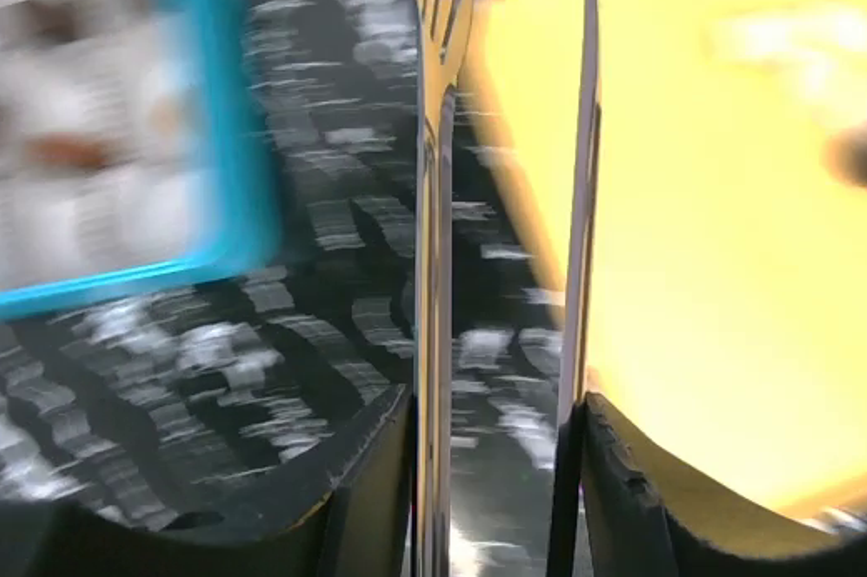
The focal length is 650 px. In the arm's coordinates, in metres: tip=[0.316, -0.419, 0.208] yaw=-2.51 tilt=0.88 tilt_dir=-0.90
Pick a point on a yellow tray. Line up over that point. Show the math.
Yellow tray: at (817, 336)
Going straight down, the gripper lands at: (517, 368)
Gap right in the image ≈ 0.153 m
Gap up in the image ≈ 0.019 m
Image right, in the arm's axes = (cos(yaw), sin(yaw)) = (cos(-2.51), sin(-2.51)) = (-0.807, -0.590)
Image up, in the arm's axes = (-sin(yaw), cos(yaw)) = (0.590, -0.807)
Move = gap right × image right + gap up × image up = 0.153 × (-0.807, -0.590) + 0.019 × (0.590, -0.807) = (-0.112, -0.106) m
Target = tip + move = (0.316, -0.419) + (-0.112, -0.106) = (0.204, -0.525) m
Length of the move = √((-0.112)² + (-0.106)²) = 0.154 m
Lined up before the move (within 0.02 m)? 0.154 ≥ 0.02, so no
